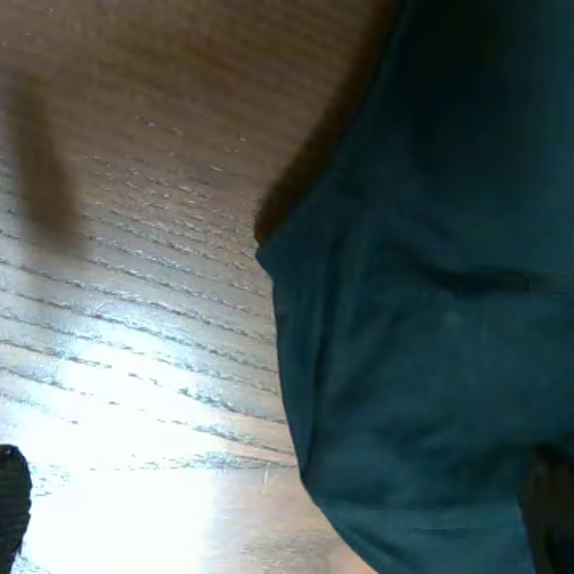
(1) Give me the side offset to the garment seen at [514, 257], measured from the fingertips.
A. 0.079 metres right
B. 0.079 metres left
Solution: A. 0.079 metres right
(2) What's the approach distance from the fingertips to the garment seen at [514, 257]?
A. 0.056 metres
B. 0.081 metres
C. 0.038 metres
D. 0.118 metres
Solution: B. 0.081 metres
